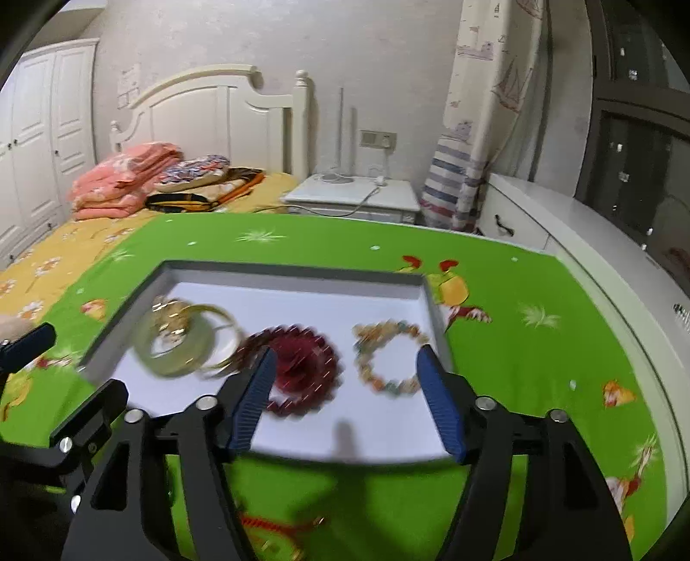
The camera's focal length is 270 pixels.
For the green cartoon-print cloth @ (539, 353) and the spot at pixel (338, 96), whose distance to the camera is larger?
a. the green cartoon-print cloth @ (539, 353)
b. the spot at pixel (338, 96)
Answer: b
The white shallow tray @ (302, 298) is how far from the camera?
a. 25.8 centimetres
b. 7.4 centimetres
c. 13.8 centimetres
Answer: a
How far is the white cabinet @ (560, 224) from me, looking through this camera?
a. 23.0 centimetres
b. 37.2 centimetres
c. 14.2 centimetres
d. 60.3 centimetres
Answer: b
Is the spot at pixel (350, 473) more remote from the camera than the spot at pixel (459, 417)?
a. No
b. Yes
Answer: b
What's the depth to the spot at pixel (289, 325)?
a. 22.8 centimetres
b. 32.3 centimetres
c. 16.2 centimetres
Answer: a
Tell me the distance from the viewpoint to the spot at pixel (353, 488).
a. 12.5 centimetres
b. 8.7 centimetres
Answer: a
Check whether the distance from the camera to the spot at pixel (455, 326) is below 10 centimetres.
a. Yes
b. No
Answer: b
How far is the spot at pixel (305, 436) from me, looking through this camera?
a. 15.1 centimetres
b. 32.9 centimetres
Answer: a
